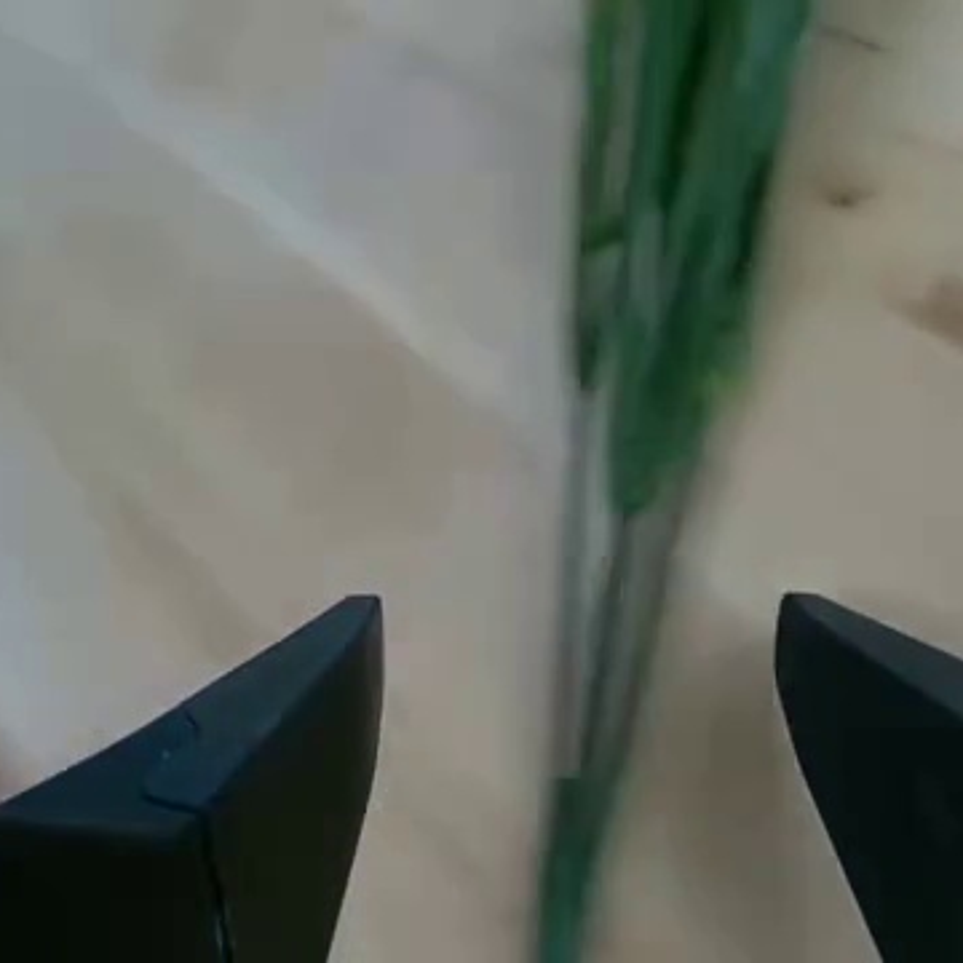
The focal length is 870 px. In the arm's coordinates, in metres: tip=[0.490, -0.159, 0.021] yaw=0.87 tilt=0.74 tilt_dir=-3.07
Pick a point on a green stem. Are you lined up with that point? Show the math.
Green stem: pixel (635, 509)
Spot straight below the gripper: (668, 629)
Offset right in the image ≈ -0.005 m
Offset up in the image ≈ 0.018 m
Image right, in the arm's axes = (cos(yaw), sin(yaw)) = (cos(0.87), sin(0.87)) = (0.645, 0.764)
Image up, in the arm's axes = (-sin(yaw), cos(yaw)) = (-0.764, 0.645)
Move = offset right × image right + offset up × image up = -0.005 × (0.645, 0.764) + 0.018 × (-0.764, 0.645) = (-0.017, 0.008) m
Target = tip + move = (0.490, -0.159) + (-0.017, 0.008) = (0.473, -0.151) m
Distance to move = √((-0.017)² + 0.008²) = 0.019 m
Lined up (within 0.02 m)? 0.019 < 0.02, so yes
